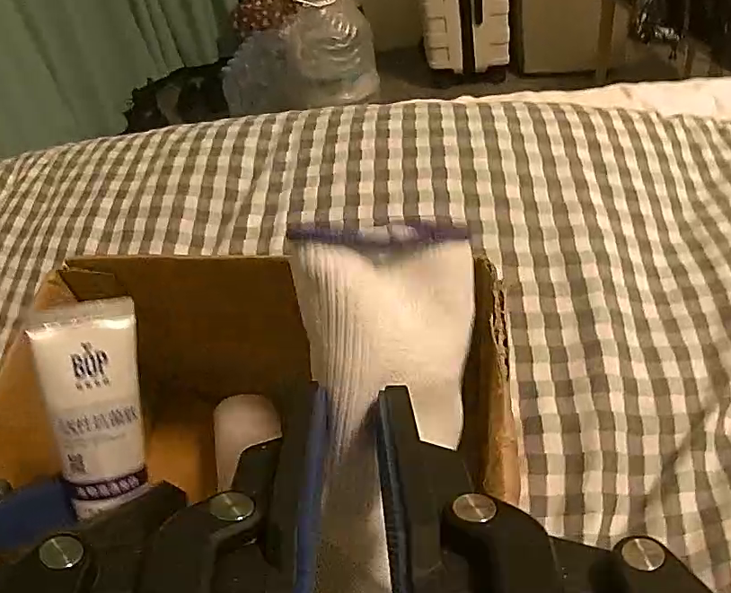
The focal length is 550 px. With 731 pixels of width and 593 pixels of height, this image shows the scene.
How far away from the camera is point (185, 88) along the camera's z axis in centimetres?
196.5

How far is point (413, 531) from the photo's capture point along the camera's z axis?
79 millimetres

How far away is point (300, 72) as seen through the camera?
147.3 cm

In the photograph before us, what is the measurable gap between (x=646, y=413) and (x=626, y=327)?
0.168ft

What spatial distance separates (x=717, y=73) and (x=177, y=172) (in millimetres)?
1228

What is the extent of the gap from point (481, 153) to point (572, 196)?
0.225 feet

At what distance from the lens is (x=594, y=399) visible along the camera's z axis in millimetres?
254

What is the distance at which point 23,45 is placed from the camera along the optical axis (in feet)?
3.954

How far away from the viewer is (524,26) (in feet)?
5.178

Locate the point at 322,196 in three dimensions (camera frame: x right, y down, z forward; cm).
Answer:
(-2.8, -6.5, 35.4)

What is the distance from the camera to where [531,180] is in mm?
345

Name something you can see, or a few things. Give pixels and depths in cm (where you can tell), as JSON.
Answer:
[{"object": "purple cuff", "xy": [448, 232]}, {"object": "grey-checked bedcover", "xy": [711, 327], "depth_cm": 26.5}, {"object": "tube", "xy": [88, 400], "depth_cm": 13.8}]

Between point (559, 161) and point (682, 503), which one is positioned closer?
point (682, 503)

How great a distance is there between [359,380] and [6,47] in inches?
60.47

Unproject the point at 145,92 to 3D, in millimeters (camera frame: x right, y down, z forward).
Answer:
(-837, -768, 1894)

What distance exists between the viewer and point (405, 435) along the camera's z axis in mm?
102

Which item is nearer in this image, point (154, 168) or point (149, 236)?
point (149, 236)

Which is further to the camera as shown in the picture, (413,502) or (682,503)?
(682,503)
